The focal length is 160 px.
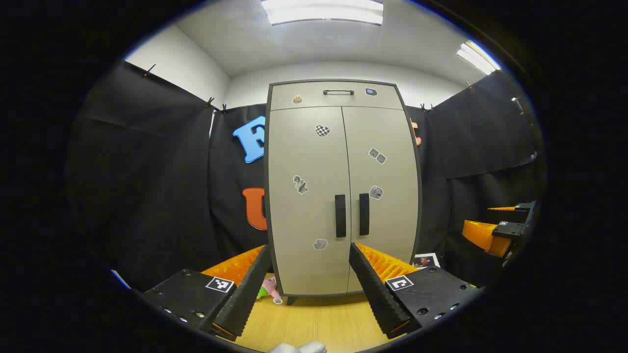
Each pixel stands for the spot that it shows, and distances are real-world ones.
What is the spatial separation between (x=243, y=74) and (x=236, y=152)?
97.1 cm

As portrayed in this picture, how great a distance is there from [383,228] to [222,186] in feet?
3.09

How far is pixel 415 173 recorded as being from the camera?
45.8 cm

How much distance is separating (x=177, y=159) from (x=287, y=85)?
72.8 cm

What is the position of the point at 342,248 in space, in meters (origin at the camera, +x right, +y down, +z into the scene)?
(0.100, 0.260, 0.466)

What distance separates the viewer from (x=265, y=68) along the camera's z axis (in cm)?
109.8

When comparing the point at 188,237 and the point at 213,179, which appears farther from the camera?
the point at 213,179

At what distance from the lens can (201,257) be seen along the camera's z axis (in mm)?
677

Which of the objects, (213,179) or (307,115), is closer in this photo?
(307,115)

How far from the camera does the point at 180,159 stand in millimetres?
655

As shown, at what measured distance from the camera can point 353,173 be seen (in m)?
0.48

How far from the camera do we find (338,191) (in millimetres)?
472

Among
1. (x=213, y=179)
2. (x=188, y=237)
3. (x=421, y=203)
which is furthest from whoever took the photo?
(x=213, y=179)

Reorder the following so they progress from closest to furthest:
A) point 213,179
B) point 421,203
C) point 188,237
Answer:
1. point 421,203
2. point 188,237
3. point 213,179

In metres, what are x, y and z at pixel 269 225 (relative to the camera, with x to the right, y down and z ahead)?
(-0.136, 0.169, 0.467)

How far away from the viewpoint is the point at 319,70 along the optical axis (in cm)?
106.0

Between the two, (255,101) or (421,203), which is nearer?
(421,203)

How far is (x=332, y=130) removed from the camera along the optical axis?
0.49 meters

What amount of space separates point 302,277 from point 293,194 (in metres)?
0.35

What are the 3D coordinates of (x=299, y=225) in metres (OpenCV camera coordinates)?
(-0.041, 0.164, 0.468)

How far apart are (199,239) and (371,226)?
0.95 metres

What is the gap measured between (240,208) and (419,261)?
3.711 ft

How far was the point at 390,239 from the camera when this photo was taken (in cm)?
47.2
